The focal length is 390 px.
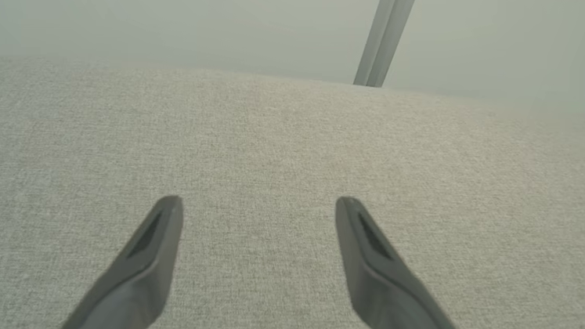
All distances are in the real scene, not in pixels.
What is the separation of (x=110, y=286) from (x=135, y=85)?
33.0 cm

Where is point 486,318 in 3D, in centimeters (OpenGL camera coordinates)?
(10.8, -8.6, -22.0)

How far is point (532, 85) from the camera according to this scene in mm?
902

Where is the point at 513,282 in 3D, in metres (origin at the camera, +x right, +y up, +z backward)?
(0.135, -0.073, -0.245)

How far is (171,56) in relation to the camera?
2.306ft

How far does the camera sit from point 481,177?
1.093 feet

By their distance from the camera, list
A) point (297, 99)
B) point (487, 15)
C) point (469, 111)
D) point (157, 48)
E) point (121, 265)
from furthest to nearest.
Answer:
point (487, 15) → point (157, 48) → point (469, 111) → point (297, 99) → point (121, 265)

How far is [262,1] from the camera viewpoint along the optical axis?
68.7 cm

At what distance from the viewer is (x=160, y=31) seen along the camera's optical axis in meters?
0.678

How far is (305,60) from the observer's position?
2.510 feet

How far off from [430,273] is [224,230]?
12.6cm

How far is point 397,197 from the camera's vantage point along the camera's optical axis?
0.288 meters

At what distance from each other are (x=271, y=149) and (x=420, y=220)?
0.394 feet

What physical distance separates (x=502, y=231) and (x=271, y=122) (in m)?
0.195

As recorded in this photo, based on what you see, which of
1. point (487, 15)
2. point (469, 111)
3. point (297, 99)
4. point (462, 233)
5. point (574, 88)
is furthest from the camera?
point (574, 88)

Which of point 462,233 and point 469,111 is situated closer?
point 462,233

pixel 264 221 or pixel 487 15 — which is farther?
pixel 487 15

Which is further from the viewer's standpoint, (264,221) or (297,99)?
(297,99)

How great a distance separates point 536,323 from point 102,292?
244mm

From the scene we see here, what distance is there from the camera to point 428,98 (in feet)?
1.614

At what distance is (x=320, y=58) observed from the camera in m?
0.771

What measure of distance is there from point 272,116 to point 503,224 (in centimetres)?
20.1

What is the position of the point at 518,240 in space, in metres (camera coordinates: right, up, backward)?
(0.156, -0.053, -0.278)
